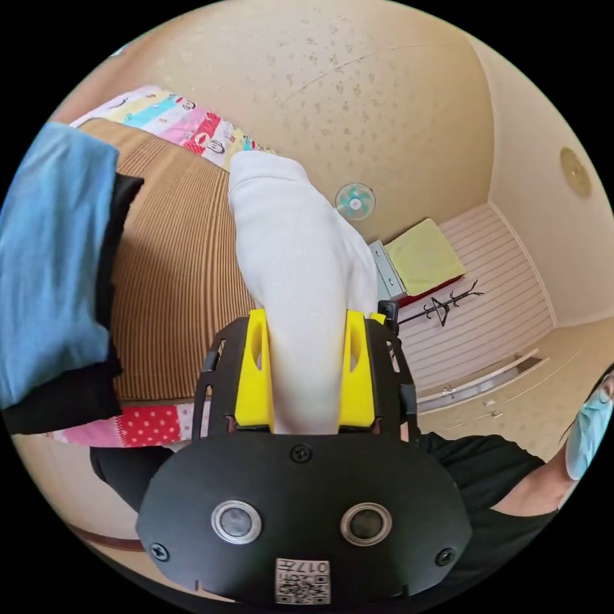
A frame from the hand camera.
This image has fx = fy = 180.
distance camera the spot at pixel (446,214)
(Unit: m) Answer in a sentence.
I'd say 2.21 meters.
The spot at pixel (195,342) and the spot at pixel (467,368): which one is nearer to the camera? Tell me briefly.
The spot at pixel (195,342).
Could you figure out which of the spot at pixel (413,304) and the spot at pixel (150,346) is farther away? Answer in a sentence.
The spot at pixel (413,304) is further.
Give me the range from the camera to the spot at pixel (447,231). (Unit: m) Answer in a sentence.
That's 2.38 meters.
The spot at pixel (347,416) is how far from the camera (m)? Tell me briefly.
0.06 meters or so.
